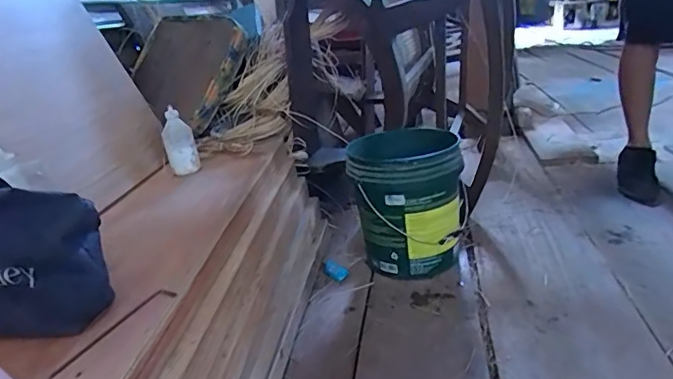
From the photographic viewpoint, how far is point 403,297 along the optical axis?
1.24 m

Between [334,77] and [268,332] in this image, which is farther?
[334,77]

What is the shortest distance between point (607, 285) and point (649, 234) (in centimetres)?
31.8

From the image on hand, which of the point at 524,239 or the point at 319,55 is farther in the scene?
the point at 319,55

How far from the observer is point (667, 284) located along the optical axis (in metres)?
1.15

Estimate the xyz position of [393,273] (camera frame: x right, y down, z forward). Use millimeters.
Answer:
(148, 220, 1329)

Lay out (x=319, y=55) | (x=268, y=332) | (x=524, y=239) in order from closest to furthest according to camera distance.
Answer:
(x=268, y=332), (x=524, y=239), (x=319, y=55)

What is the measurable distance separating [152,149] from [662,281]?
4.323 feet

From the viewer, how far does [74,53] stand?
133.6 cm

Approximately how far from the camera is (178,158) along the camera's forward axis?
4.287 ft

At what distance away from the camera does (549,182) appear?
180.9cm

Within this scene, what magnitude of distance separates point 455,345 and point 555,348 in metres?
0.20

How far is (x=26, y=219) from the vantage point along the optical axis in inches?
27.40

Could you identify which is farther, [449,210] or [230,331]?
[449,210]

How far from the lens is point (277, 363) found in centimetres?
104.1

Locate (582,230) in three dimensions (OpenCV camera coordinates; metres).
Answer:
(0.690, 0.115, 1.422)

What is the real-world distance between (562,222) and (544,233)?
0.10 m

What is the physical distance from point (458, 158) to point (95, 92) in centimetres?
96.5

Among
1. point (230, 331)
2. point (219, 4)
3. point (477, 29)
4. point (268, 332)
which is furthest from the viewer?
point (219, 4)

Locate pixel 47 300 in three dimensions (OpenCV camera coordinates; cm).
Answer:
(-39.1, 15.1, 68.6)

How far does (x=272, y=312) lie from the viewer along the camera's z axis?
1012mm

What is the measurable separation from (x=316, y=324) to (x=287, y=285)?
0.14 m

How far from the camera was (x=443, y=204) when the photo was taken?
4.186 ft
